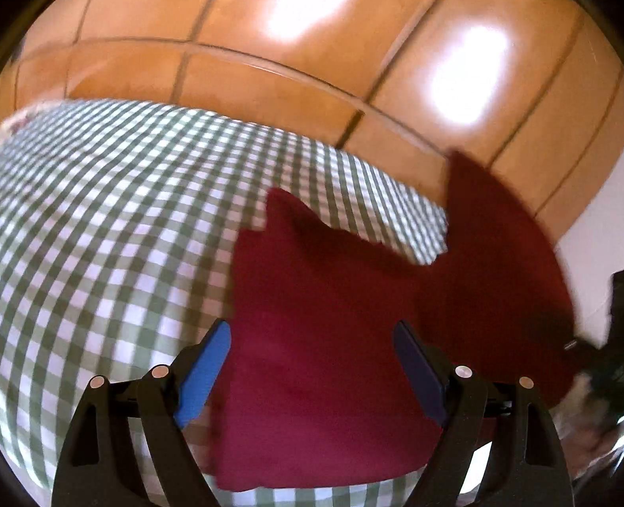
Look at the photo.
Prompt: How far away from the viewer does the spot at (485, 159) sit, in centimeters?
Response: 50.9 centimeters

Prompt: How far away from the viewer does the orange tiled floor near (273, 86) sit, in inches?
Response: 15.6 inches

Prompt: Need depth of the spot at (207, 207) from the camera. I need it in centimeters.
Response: 24.8 centimeters

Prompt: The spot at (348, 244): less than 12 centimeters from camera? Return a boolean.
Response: false

